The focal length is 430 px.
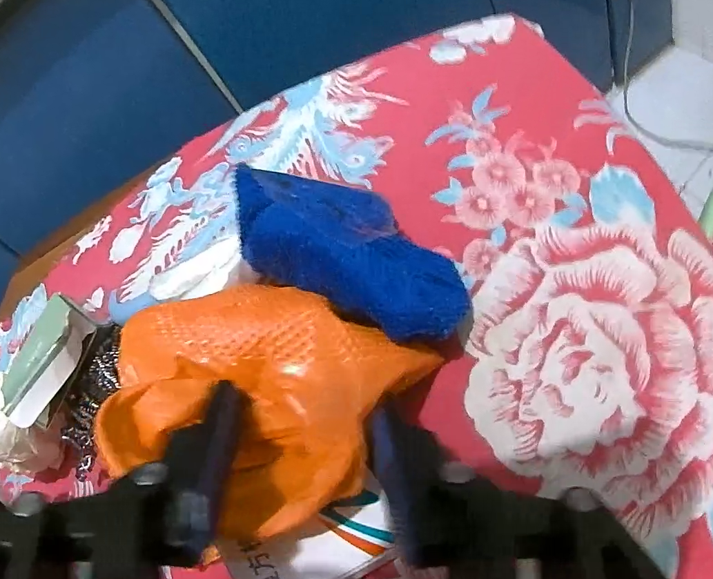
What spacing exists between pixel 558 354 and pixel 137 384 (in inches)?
5.20

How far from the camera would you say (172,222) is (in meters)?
0.264

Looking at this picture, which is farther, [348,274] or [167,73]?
[167,73]

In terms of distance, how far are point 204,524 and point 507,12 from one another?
0.811 meters

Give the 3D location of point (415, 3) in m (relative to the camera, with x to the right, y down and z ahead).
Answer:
(0.100, -0.423, 0.524)

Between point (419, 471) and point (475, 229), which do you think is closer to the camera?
point (419, 471)

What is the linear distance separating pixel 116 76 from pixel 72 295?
0.985ft

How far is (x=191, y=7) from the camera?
15.61 inches

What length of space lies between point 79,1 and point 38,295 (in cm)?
33.9

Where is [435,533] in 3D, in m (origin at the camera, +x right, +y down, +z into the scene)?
(0.015, 0.043, 0.066)

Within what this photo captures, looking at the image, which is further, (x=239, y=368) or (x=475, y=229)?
(x=475, y=229)

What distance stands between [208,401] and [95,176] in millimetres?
511

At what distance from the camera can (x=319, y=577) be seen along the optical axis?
0.282 feet

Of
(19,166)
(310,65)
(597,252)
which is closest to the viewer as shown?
(597,252)

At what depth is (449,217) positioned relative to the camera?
0.174 metres

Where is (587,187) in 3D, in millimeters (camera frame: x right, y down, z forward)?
(97, -41, 154)

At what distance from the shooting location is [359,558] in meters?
0.093

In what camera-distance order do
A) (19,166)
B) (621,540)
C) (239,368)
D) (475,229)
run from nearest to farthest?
(621,540) < (239,368) < (475,229) < (19,166)

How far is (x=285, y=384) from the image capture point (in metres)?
0.107

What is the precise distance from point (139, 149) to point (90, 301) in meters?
0.308

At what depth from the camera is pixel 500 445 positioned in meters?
0.120

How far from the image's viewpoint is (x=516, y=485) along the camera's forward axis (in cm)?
11.2

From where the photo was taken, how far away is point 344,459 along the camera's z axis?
9.6 centimetres
